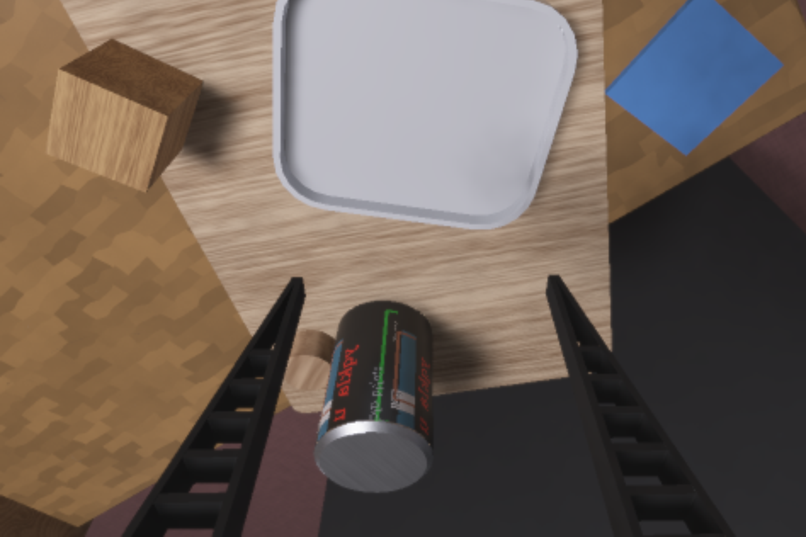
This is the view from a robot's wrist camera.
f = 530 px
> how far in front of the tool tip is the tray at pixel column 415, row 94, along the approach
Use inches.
7 in
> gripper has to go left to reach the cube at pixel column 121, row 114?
yes
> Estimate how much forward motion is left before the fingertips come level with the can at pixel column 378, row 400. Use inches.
3 in
